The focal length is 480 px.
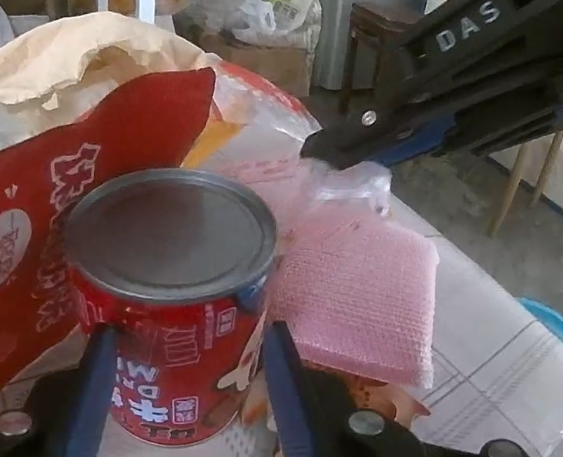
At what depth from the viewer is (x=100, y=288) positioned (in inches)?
4.49

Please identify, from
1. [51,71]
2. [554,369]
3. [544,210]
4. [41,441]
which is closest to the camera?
[41,441]

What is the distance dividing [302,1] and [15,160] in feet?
6.10

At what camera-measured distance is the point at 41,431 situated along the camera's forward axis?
7.4 centimetres

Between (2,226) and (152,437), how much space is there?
10.3 centimetres

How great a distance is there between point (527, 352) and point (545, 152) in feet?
4.81

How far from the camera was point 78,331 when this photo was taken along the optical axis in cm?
20.5

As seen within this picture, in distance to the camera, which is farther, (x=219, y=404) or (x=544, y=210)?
(x=544, y=210)

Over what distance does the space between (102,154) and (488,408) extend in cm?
20.8

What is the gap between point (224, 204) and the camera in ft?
0.48

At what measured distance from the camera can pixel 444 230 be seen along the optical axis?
1.24 metres

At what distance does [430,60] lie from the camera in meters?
0.12

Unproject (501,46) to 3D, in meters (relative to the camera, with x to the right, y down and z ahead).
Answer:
(0.059, -0.046, 0.107)

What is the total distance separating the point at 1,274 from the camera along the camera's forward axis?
0.378 feet

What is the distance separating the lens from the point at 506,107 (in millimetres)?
173

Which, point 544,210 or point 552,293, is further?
point 544,210

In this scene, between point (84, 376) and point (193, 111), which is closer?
point (84, 376)

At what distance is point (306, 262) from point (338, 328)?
0.04 m

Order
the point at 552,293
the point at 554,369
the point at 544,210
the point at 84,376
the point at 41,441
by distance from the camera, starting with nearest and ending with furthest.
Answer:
the point at 41,441, the point at 84,376, the point at 554,369, the point at 552,293, the point at 544,210

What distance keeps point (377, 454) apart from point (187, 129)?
0.410ft

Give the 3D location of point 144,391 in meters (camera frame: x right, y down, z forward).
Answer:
(-0.042, 0.052, 0.138)

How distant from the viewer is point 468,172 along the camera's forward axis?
5.163 ft

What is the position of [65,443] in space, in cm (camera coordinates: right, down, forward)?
(-3.7, 3.9, 7.2)
